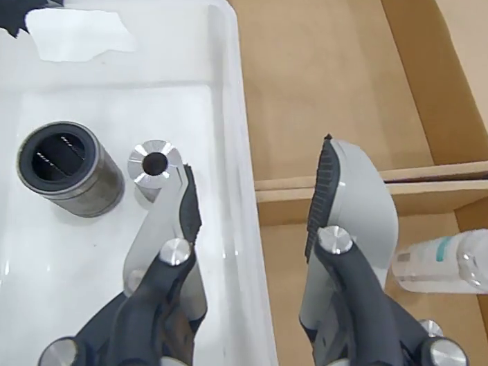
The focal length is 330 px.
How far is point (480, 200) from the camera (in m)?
0.288
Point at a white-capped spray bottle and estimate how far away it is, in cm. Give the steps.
Position in the image: (484, 260)
Edge pixels: (479, 230), (481, 293)
Size in pixels = √((481 − 479)² + (293 − 230)²) = 63 px
Physical size ≈ 3.9 cm
Depth = focal length × physical size / size in pixels = 330 × 3.9 / 63 = 20.4 cm
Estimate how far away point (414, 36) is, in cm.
34.9
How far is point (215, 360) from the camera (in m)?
0.249
